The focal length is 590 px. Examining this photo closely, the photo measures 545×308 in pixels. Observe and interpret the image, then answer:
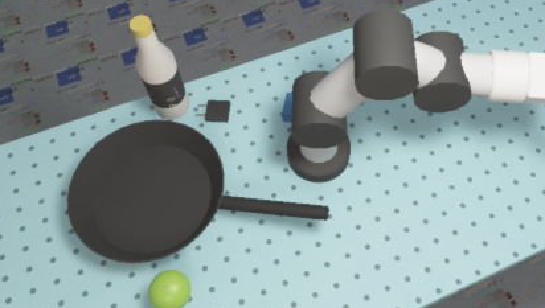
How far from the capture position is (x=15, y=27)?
2046 mm

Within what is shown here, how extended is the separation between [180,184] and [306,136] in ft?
0.830

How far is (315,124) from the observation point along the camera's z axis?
32.33 inches

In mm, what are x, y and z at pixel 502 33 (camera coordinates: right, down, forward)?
(449, -234, 1095)

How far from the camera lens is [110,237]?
96.1cm

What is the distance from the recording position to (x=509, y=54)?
0.772 metres

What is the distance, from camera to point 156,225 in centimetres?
96.4

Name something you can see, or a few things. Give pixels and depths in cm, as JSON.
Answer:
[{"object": "plug", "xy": [216, 111], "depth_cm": 104.0}, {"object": "pan", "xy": [156, 192], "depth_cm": 99.0}]

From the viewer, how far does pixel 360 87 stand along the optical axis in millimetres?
731

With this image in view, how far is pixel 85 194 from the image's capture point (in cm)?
97.8

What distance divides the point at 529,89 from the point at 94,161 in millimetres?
683

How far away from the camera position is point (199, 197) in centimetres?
98.0

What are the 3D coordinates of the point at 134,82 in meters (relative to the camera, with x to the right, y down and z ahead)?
(-0.438, -0.231, 1.916)

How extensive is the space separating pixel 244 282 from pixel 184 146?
0.825 feet

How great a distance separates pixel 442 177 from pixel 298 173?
242mm
